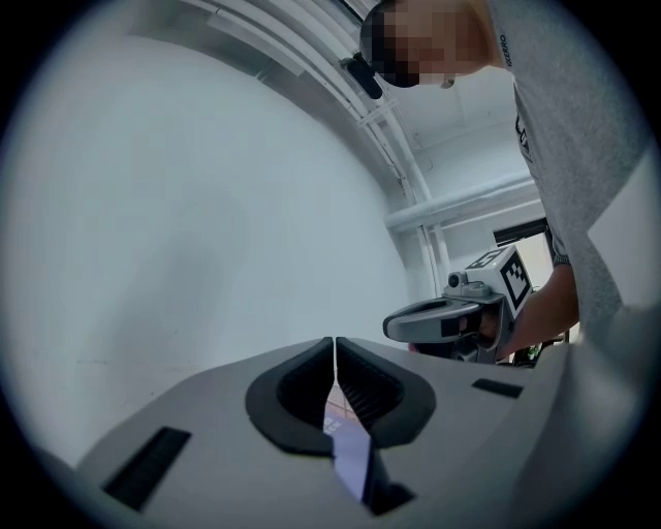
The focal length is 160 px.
Operator: How far apart, point to point, are the surface at (x=449, y=163) and the surface at (x=397, y=241), in centimeters? Return JSON.
Robot: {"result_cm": 103}
Operator: How much distance lies between the surface at (x=281, y=301) and the surface at (x=365, y=166), point to point, in centimeters? Return JSON.
Robot: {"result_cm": 140}
Operator: Identify the one closer to the camera: the surface at (x=281, y=301) or the surface at (x=365, y=166). Return JSON.
Robot: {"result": "surface at (x=281, y=301)"}
Operator: Range to the surface at (x=400, y=261), in centimeters? Return JSON.
Robot: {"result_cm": 156}
